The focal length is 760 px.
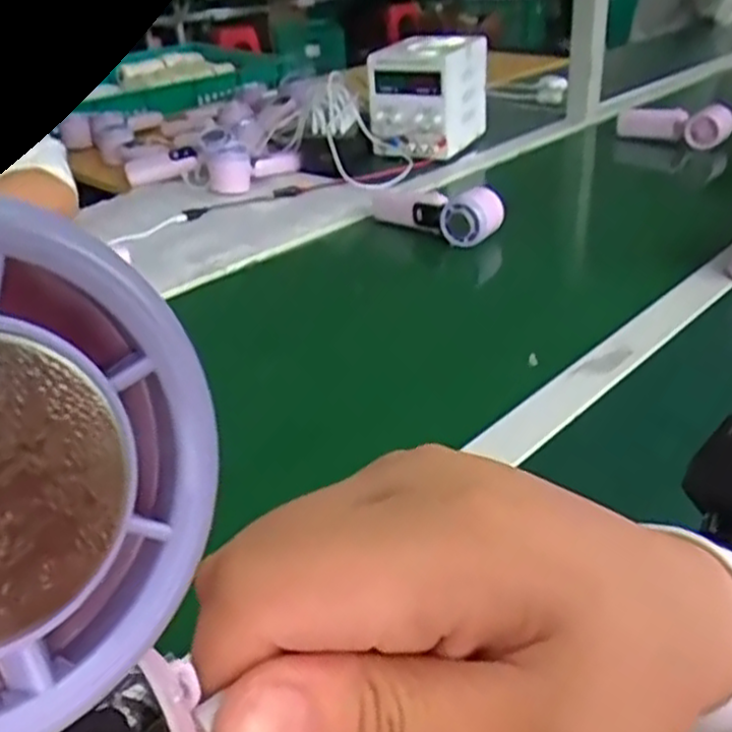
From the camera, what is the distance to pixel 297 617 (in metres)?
0.119

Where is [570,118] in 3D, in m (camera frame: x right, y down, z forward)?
(0.404, -0.489, 1.501)

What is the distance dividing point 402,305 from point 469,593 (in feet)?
2.908

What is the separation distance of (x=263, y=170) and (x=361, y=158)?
0.202m

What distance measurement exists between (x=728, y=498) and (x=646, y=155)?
51.14 inches

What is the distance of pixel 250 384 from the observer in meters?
1.095

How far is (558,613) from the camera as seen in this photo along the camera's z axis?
0.402ft

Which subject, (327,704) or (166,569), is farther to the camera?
(327,704)

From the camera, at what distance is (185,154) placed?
115.8 cm

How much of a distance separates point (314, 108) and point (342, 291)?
34.2 centimetres

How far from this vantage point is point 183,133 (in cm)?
134.1

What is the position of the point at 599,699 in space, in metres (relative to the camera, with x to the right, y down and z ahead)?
(0.036, 0.052, 0.118)

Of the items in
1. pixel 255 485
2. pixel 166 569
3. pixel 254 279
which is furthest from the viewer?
pixel 255 485

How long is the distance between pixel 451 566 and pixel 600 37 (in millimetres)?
1487

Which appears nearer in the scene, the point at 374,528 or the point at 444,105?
the point at 374,528

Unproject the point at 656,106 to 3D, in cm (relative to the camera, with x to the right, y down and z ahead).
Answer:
(49.1, -44.0, 128.7)

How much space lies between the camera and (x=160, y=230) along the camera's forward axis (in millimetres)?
941

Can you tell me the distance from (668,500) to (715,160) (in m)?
0.757

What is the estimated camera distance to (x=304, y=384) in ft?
3.586

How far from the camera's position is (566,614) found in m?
0.122

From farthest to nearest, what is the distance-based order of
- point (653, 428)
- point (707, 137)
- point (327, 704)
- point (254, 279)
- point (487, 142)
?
point (487, 142) → point (707, 137) → point (254, 279) → point (653, 428) → point (327, 704)

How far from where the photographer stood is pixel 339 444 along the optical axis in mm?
1125

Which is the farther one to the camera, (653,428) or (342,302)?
(342,302)
